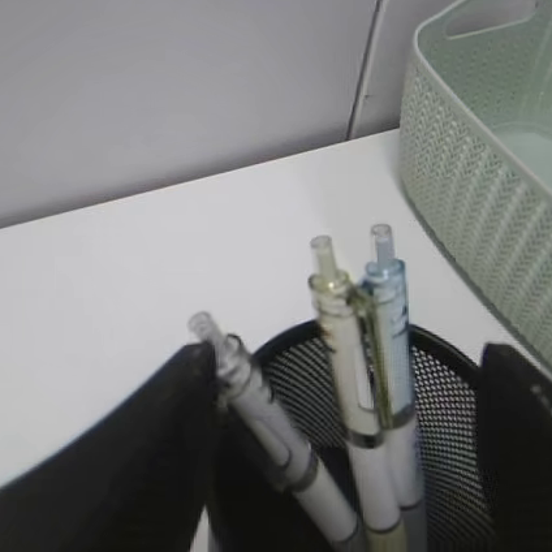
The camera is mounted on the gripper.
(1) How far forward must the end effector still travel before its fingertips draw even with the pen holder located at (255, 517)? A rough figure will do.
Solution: 3 cm.
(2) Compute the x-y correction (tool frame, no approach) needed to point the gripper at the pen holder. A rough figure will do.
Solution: Left: 2 cm, down: 6 cm.
